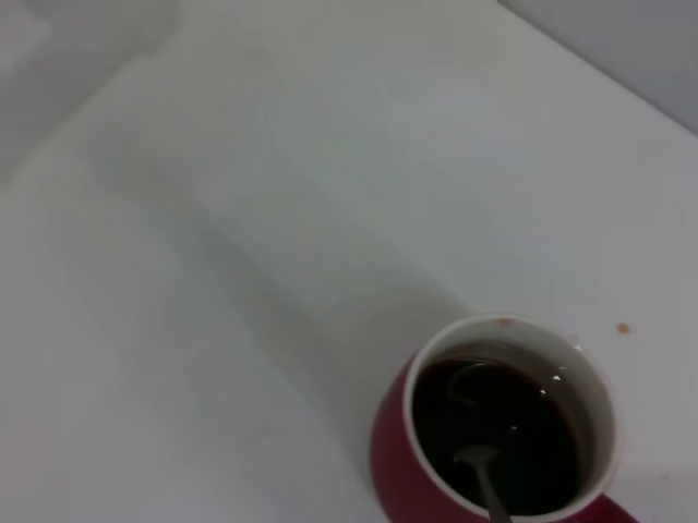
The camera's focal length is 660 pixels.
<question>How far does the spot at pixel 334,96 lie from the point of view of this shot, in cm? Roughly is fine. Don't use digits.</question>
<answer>Forty-three centimetres.</answer>
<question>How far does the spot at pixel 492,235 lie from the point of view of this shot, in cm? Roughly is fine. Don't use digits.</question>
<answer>Thirty-eight centimetres.</answer>
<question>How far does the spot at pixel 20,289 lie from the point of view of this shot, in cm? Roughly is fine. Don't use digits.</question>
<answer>Thirty-four centimetres.</answer>
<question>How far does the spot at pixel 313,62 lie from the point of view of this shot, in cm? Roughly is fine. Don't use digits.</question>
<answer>Forty-four centimetres.</answer>
